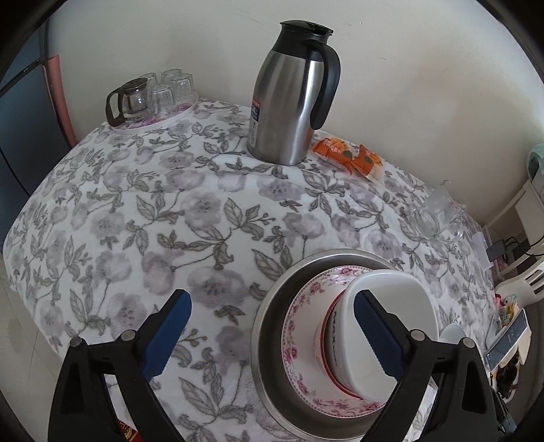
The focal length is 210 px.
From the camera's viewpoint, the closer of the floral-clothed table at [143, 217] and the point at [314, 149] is the floral-clothed table at [143, 217].
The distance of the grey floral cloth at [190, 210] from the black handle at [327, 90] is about 26.2 cm.
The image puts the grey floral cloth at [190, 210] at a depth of 30.2 cm.
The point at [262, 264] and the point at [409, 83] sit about 52.9 cm from each other.
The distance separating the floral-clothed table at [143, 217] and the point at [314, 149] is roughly 33.8 cm.
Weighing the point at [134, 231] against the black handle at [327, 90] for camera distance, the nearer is the black handle at [327, 90].
